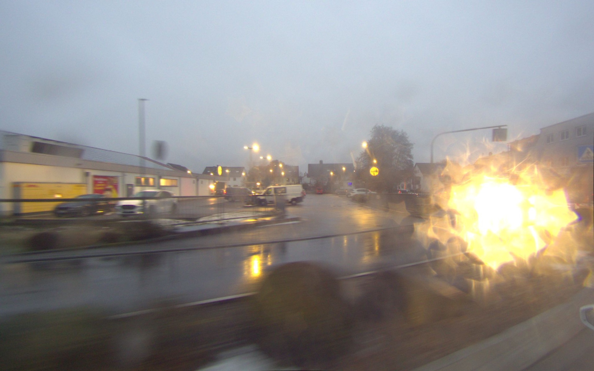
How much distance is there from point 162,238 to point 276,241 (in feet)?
10.8

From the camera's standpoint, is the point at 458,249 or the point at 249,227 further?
the point at 249,227

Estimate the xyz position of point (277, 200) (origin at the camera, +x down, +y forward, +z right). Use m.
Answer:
(0.71, 17.40, -1.22)

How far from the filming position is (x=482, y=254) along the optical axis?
6.38 m

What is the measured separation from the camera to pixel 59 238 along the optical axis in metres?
7.62

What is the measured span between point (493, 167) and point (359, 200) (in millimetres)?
48985

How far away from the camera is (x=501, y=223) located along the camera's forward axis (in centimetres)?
675

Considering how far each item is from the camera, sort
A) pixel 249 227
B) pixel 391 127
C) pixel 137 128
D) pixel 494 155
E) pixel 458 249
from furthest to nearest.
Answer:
pixel 391 127, pixel 494 155, pixel 137 128, pixel 249 227, pixel 458 249

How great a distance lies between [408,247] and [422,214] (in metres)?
10.0

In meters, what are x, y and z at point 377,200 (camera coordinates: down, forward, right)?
(1.06, 27.05, 6.97)

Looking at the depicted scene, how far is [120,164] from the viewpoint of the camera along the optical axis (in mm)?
29952

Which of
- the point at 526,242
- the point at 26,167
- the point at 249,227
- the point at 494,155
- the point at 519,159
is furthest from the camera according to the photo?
the point at 494,155

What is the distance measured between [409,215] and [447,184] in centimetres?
834

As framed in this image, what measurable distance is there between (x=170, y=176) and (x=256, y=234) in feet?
114

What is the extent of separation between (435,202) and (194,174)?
3697cm

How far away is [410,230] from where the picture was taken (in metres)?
17.6

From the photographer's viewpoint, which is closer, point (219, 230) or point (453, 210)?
point (219, 230)

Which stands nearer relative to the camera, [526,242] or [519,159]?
[526,242]

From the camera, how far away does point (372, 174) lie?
1619 inches

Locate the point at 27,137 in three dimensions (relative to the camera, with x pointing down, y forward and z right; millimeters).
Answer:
(-3391, 21476, -19149)

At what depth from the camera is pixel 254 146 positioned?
33782mm

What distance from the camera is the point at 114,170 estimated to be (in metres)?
29.4

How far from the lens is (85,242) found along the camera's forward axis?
7869 mm
